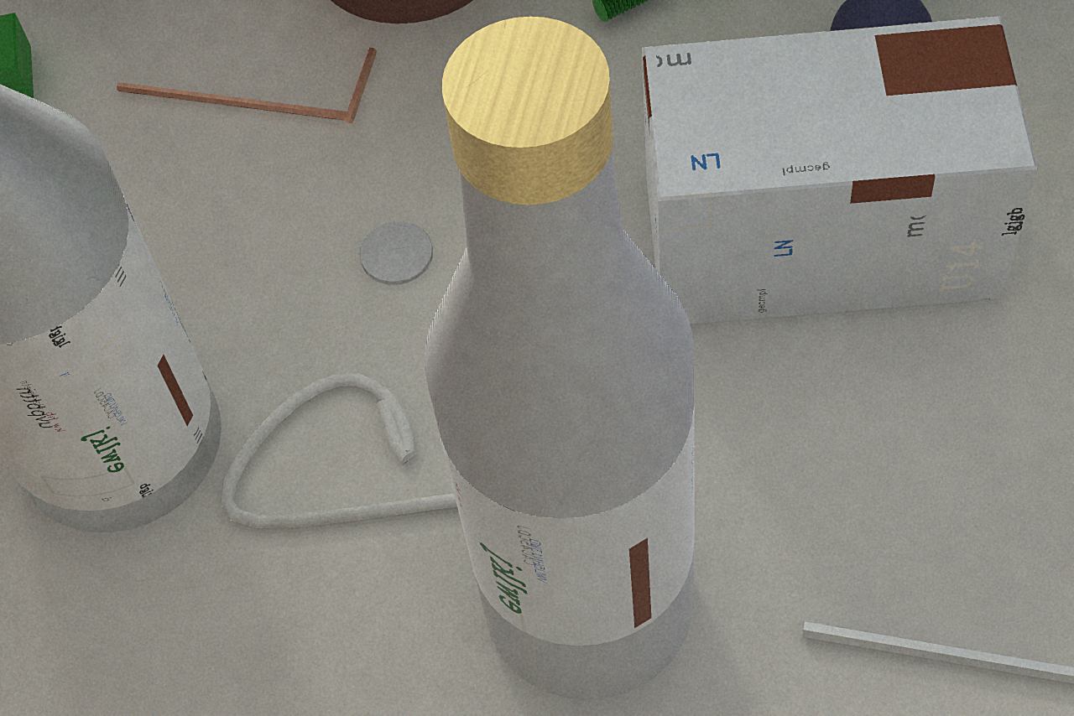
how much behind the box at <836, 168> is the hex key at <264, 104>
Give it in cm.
11.2 cm
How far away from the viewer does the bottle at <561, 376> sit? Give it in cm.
37.0 cm
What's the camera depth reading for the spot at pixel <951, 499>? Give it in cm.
52.8 cm
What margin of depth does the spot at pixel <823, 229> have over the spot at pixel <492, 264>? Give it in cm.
17.3 cm
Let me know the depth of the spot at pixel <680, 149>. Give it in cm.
51.6 cm
